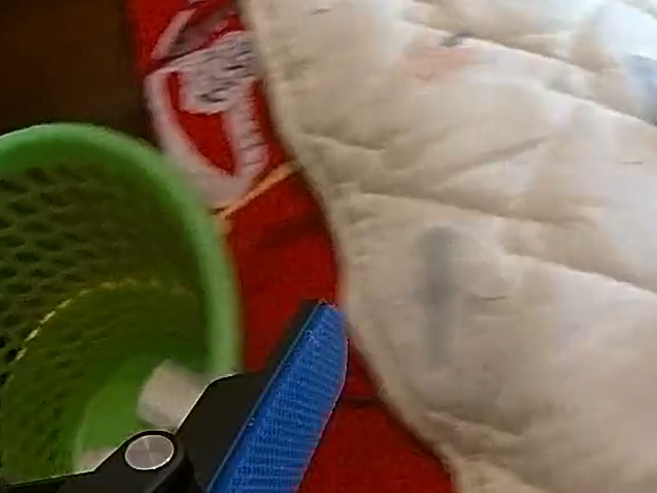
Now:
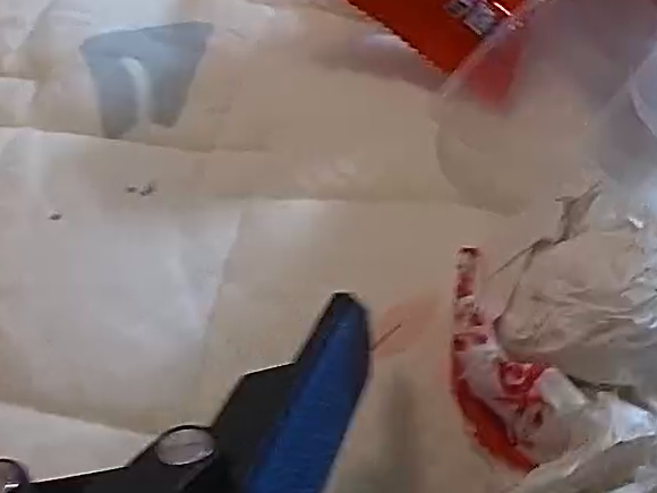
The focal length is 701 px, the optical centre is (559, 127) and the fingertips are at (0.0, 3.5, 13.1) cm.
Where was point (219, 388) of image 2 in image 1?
out of view
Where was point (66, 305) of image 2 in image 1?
[648, 220]
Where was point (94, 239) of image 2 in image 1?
out of view
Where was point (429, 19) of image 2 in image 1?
out of view
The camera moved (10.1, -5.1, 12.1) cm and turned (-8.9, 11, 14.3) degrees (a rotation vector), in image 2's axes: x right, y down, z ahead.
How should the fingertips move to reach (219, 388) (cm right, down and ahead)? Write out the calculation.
Match in image 1: out of view, so can't triangulate
Depth by eye ≈ 13.3 cm
Right of the camera ≈ -7.5 cm
Down from the camera ≈ 5.7 cm
Offset = (right, down, depth) − fingertips = (-7.5, 5.7, 13.3) − (0.0, 3.5, 13.1) = (-7.5, 2.2, 0.2) cm
Would closing now pinch that exact spot? no
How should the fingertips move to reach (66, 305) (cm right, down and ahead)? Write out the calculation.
Match in image 1: (648, 220)
Lens distortion: too large to triangulate
Depth by eye ≈ 13.2 cm
Right of the camera ≈ -11.7 cm
Down from the camera ≈ 4.2 cm
Offset = (right, down, depth) − fingertips = (-11.7, 4.2, 13.2) − (0.0, 3.5, 13.1) = (-11.7, 0.7, 0.1) cm
Would closing now pinch that exact spot? no
